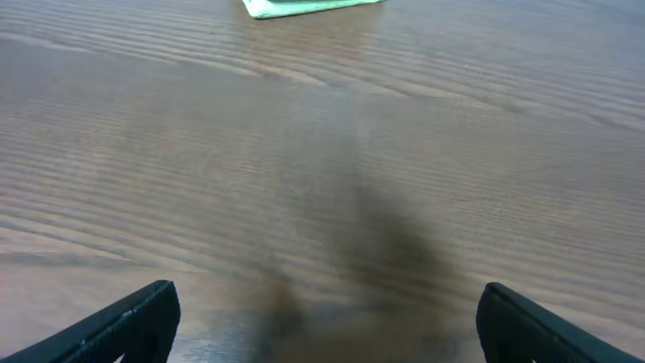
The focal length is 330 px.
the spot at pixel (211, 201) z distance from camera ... 22.4 cm
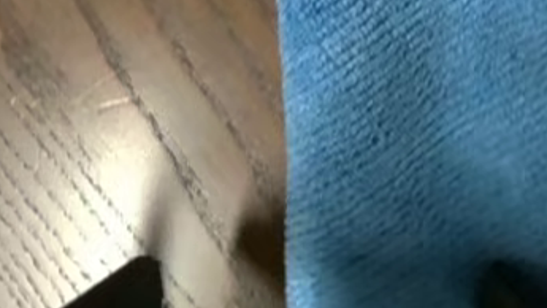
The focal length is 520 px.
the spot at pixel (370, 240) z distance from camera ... 9.8 cm
